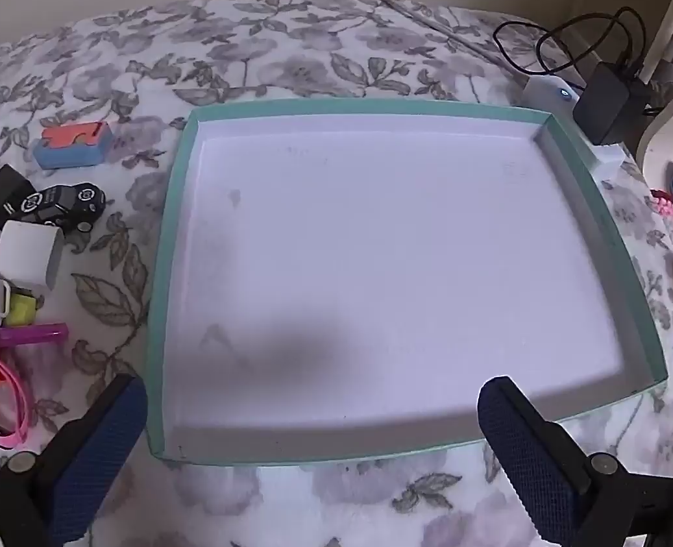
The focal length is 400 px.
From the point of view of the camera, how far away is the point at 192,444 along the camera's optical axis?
182 millimetres

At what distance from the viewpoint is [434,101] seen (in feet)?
0.911

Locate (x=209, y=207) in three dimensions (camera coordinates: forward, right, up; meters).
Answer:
(0.252, -0.083, 0.043)

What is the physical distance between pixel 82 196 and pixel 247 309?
147 millimetres

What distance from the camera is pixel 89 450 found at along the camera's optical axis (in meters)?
0.068

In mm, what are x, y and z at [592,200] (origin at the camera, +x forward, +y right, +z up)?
(254, 194, 53)

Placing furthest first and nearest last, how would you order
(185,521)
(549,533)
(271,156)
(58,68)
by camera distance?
(58,68)
(271,156)
(185,521)
(549,533)

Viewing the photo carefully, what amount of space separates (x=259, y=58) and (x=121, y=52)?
0.176m

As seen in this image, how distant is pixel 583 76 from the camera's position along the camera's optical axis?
1.294 feet

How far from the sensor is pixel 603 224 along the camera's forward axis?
244mm

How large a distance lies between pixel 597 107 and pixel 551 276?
0.157m

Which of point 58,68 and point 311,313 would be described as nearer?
point 311,313

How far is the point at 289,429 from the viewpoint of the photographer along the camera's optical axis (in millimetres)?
190

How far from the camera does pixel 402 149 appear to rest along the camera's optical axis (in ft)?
0.941

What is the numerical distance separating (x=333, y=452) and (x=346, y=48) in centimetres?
36.1

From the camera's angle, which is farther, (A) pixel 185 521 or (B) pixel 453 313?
(B) pixel 453 313

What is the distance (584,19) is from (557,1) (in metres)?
0.052

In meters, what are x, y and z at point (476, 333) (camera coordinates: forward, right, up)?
(0.221, 0.081, -0.035)

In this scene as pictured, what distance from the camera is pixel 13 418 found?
173mm

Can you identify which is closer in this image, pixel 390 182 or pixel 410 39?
pixel 390 182

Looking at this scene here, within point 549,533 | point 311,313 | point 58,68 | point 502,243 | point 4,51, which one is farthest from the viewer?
point 4,51

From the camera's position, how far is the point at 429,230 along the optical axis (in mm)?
253

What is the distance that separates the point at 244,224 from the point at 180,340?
8.4 centimetres
